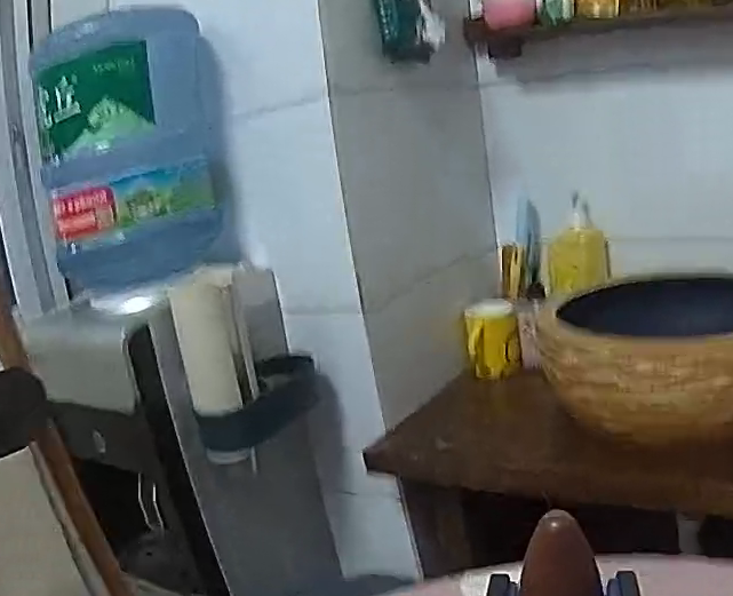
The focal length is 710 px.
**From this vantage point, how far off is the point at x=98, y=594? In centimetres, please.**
112.4 cm.

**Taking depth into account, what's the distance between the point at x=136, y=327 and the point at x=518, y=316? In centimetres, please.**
60.5 cm.

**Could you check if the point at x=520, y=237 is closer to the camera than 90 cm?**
No.

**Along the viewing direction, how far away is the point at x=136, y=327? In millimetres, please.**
868 mm.

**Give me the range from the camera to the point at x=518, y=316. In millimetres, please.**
1132 mm.

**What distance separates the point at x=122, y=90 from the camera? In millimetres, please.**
883 mm.

